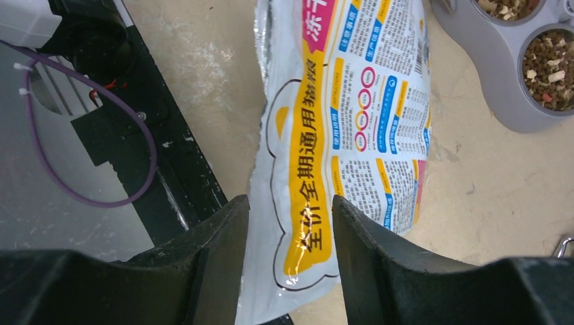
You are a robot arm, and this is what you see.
the camera and the spot at (341, 29) less than 54 centimeters apart?
Yep
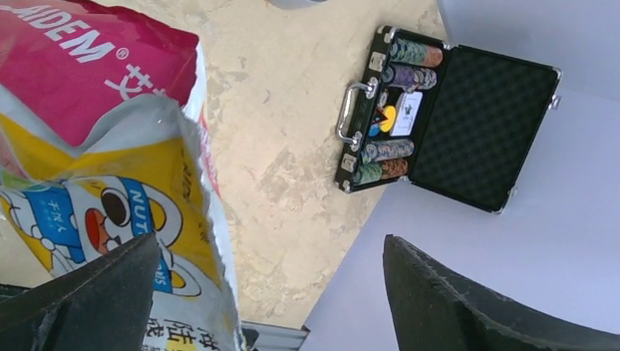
the camera and the spot at (393, 118) less than 40 centimeters apart?
Nope
